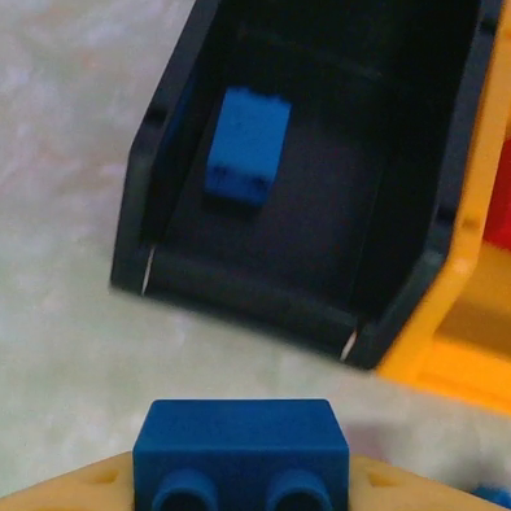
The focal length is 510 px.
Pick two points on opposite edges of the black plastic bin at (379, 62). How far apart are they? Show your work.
True span ≈ 12.0 cm
Opposite edges: (147, 111), (462, 180)
Span in pixels = √((462 - 147)² + (180 - 111)²) = 322 px
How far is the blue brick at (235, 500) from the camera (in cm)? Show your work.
True span ≈ 3.2 cm
Opposite edges: (135, 500), (346, 500)
Span in pixels = 346 - 135 = 211 px
Distance from the camera = focal length × true span / span in pixels = 510 × 3.2 / 211 = 7.7 cm
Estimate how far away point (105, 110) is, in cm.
26.7
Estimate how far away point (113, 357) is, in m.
0.24
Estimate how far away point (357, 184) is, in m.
0.27
